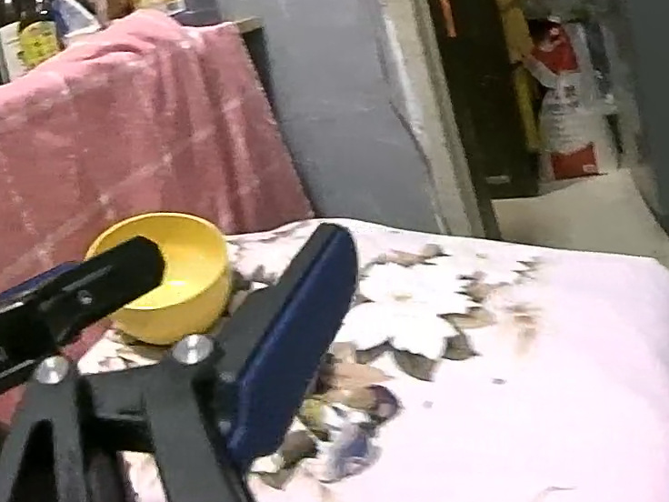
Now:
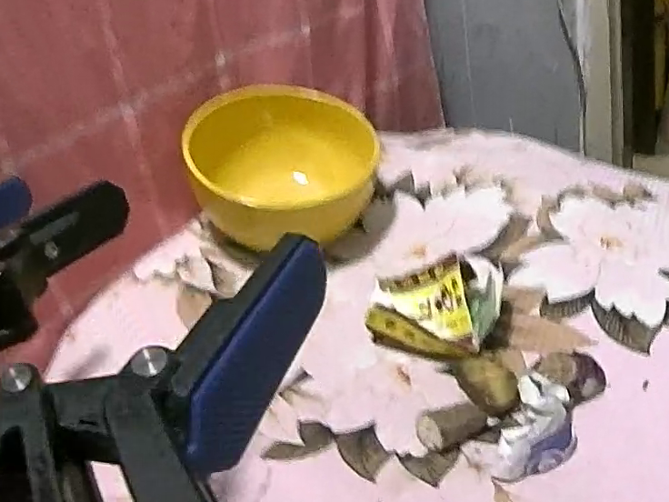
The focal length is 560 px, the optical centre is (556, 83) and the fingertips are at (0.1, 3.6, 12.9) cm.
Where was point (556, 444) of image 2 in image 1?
[355, 452]
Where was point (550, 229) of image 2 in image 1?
[360, 294]
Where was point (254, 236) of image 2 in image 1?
[152, 334]
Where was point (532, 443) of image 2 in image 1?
[336, 453]
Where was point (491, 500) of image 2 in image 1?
[319, 497]
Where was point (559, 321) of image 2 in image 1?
[367, 364]
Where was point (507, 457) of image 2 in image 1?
[323, 465]
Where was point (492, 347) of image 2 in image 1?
[321, 390]
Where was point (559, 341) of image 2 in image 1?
[367, 379]
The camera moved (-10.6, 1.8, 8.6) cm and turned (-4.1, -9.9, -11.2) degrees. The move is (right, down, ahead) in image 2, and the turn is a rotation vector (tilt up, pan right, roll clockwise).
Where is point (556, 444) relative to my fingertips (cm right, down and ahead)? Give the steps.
Match in image 1: (355, 452)
Lens distortion: too large to triangulate
Depth ≈ 20.1 cm
Right of the camera ≈ 0.0 cm
Down from the camera ≈ 15.3 cm
Offset = (right, down, depth) - fingertips = (0.0, 15.3, 20.1) - (0.1, 3.6, 12.9) = (-0.1, 11.7, 7.2) cm
Would the fingertips close on that exact spot? no
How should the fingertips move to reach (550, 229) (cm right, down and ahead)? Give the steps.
Match in image 1: (360, 294)
Lens distortion: too large to triangulate
Depth ≈ 34.4 cm
Right of the camera ≈ -0.4 cm
Down from the camera ≈ 9.2 cm
Offset = (right, down, depth) - fingertips = (-0.4, 9.2, 34.4) - (0.1, 3.6, 12.9) = (-0.5, 5.6, 21.5) cm
Would the fingertips close on that exact spot? no
